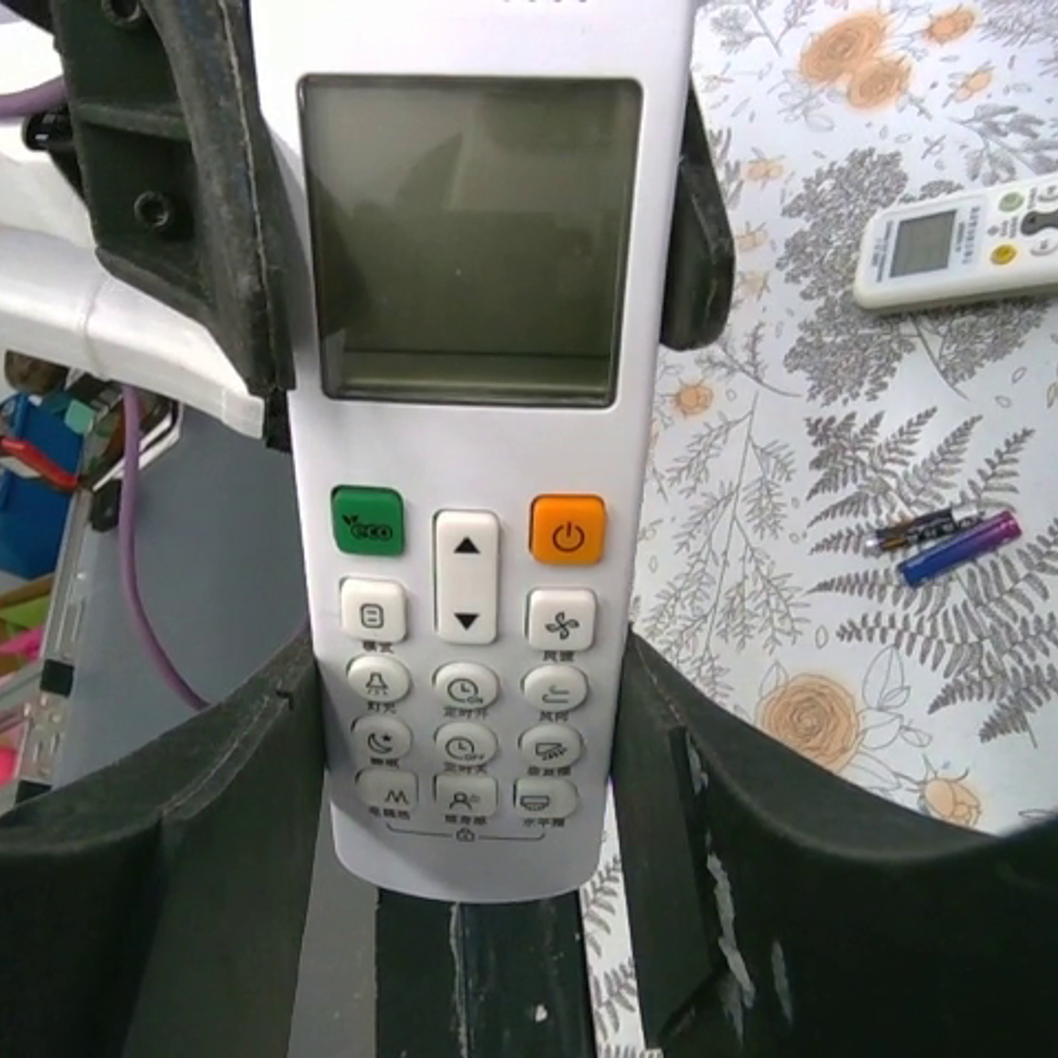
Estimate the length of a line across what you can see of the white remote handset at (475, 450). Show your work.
Actual size ≈ 4.5 cm
Edge pixels: (294, 450), (646, 450)
Size in the image = 646 - 294 = 352 px
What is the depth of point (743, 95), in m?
0.496
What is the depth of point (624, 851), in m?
0.128
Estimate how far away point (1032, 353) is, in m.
0.336
